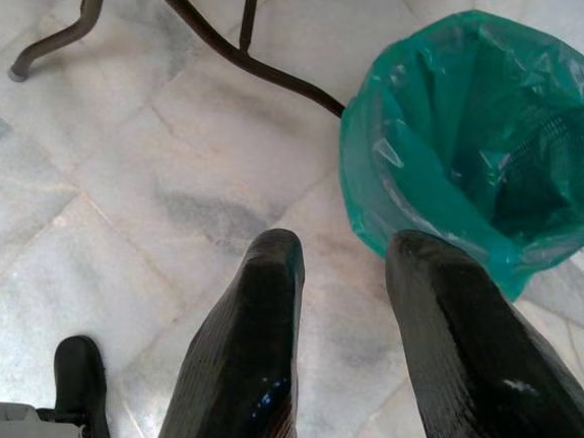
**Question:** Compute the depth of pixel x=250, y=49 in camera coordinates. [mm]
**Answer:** The depth is 767 mm.

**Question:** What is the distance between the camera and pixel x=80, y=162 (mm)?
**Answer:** I'd say 708 mm.

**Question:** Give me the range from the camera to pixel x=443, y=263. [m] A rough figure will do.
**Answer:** Its depth is about 0.07 m.

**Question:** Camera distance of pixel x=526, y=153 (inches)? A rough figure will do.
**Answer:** I'd estimate 22 in.

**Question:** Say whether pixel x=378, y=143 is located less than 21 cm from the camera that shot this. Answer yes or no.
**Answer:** no

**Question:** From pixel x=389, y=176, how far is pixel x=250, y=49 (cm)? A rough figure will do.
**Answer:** About 47 cm, straight-line.

